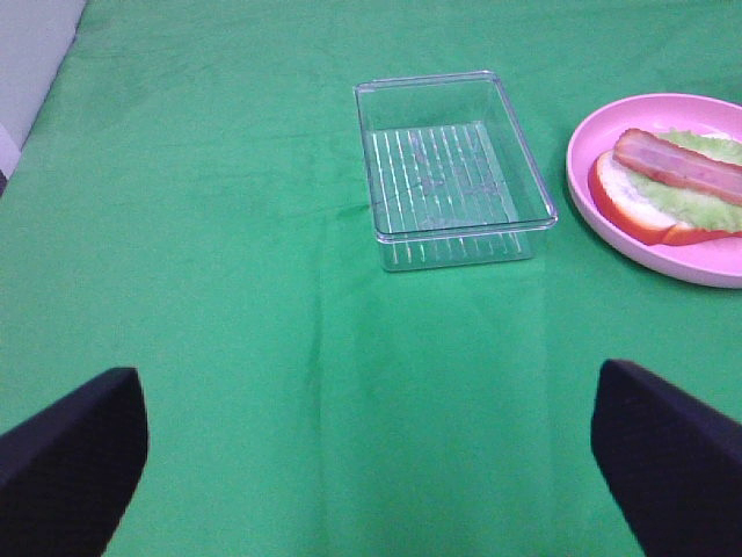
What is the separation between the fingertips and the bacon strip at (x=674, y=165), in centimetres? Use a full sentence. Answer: The gap between the jaw tips and the bacon strip at (x=674, y=165) is about 44.2 cm.
